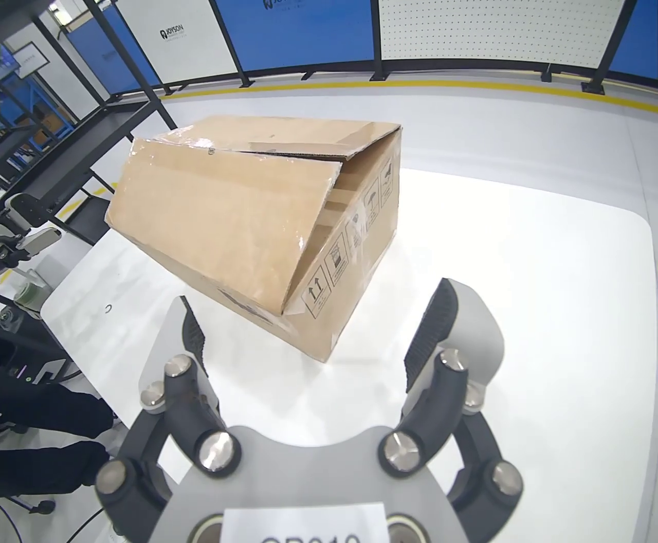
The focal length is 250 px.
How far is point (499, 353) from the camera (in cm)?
7.6
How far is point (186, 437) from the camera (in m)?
0.06
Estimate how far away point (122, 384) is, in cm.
36.6
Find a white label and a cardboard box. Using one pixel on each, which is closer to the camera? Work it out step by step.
White label: pixel (362, 523), depth ≈ 4.6 cm
Cardboard box: pixel (273, 215), depth ≈ 20.3 cm
Compare the depths: 4.6 < 20.3
Closer to the camera: white label
